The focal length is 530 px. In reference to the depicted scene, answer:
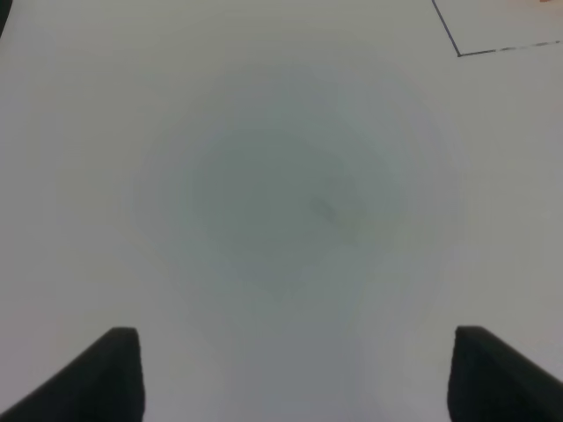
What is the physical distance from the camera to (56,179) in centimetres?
46.4

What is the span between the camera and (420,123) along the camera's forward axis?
1.539ft

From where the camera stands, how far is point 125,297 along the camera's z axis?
0.394 metres

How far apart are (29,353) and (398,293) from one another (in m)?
0.261

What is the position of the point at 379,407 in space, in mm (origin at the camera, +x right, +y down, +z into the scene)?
(62, 125, 339)

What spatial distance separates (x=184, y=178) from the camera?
45.4 centimetres

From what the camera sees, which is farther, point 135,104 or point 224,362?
point 135,104

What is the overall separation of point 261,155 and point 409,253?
0.152 meters

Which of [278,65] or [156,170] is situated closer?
[156,170]

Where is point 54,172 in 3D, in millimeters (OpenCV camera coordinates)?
(-196, -31, 468)

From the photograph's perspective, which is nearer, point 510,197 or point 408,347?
point 408,347

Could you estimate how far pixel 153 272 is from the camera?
0.404 metres

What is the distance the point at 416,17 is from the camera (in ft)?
1.805

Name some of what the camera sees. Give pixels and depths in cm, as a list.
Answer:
- black rectangle (456, 48): 51.9 cm

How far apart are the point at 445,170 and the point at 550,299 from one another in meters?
0.126

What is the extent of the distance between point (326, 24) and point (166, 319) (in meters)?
0.345

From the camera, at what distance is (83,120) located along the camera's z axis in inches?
19.74

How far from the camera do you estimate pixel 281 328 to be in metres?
0.372
